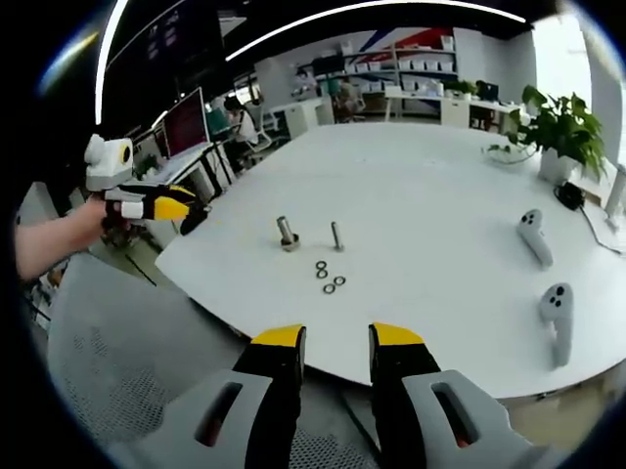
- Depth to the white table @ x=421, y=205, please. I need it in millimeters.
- The white table @ x=421, y=205 sits about 418 millimetres away.
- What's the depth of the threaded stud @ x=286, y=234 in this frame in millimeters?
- 372 millimetres from the camera.
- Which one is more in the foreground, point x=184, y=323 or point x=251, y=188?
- Looks like point x=184, y=323.
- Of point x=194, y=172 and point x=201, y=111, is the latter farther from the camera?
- no
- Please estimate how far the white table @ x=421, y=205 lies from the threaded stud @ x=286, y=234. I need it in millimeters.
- The distance is about 289 millimetres.
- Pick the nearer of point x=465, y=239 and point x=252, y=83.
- Should be point x=465, y=239.
